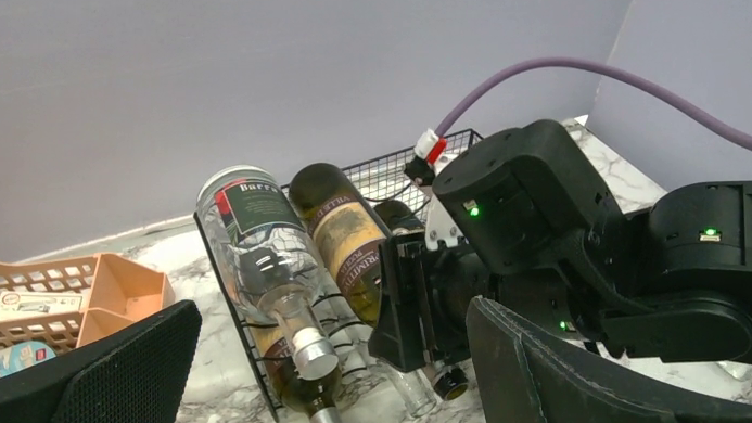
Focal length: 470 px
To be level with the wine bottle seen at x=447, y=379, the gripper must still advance 0.076 meters.
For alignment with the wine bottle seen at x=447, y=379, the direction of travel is right.
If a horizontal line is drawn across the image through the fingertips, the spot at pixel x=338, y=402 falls below it.
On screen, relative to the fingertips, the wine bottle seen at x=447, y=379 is lower.
